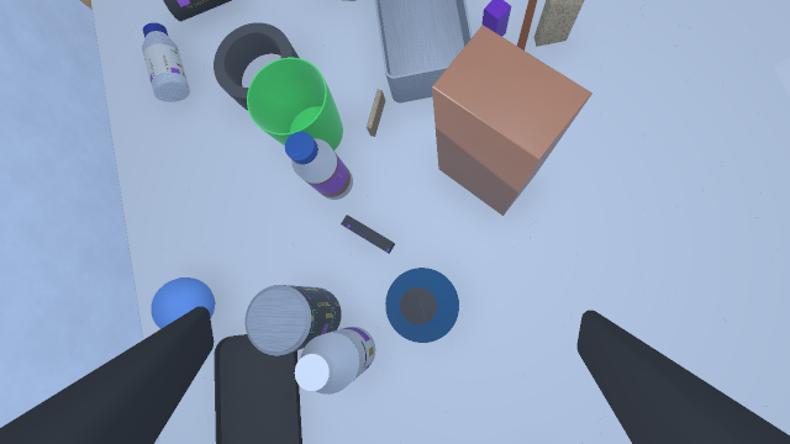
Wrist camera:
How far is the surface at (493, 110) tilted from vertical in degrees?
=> 90
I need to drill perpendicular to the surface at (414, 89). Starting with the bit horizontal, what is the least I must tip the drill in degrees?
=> 0
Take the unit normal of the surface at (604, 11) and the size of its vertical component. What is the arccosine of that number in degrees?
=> 0
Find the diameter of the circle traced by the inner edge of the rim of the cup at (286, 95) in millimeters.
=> 87
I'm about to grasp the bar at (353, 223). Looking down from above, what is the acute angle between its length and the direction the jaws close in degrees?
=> 31
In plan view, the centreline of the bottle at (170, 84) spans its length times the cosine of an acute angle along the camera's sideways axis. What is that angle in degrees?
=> 69
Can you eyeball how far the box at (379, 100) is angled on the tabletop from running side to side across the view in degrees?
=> 75
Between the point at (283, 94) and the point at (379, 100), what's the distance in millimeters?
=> 118
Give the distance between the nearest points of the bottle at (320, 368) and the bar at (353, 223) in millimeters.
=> 95
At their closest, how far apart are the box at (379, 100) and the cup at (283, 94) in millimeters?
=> 34
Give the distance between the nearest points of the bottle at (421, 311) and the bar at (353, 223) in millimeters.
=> 41
